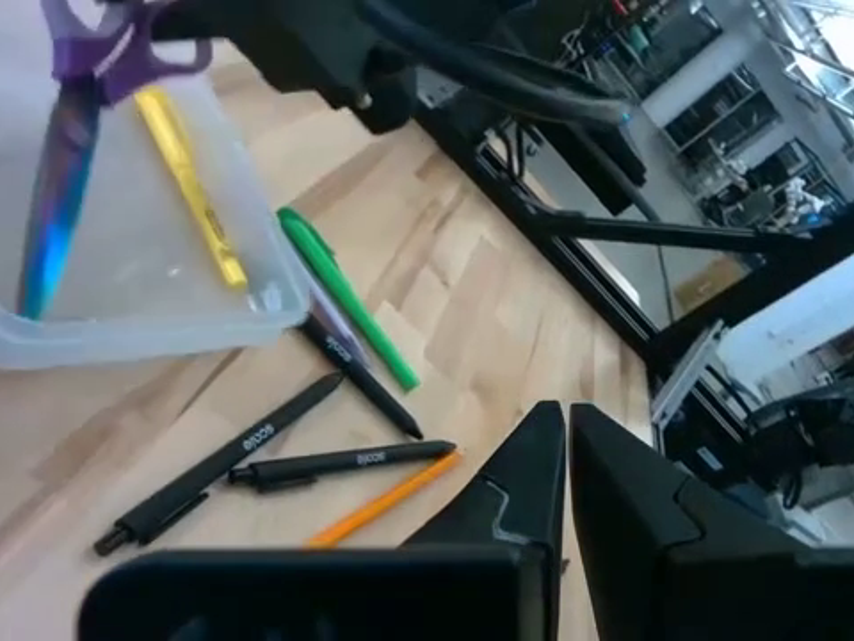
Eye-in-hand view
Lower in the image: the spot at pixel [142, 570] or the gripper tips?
The spot at pixel [142, 570].
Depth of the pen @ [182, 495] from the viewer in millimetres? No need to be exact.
224 millimeters.
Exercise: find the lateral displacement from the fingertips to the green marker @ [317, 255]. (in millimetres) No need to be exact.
135 millimeters left.
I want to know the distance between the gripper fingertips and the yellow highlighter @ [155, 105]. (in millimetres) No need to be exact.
334 millimeters.
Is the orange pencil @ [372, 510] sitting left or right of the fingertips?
Left.
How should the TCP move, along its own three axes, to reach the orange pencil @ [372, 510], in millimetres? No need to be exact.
81 millimeters left, then 128 millimeters down, then 141 millimeters forward.
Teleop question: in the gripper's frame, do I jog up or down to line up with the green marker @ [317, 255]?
Down.
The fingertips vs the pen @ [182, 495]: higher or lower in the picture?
Higher.
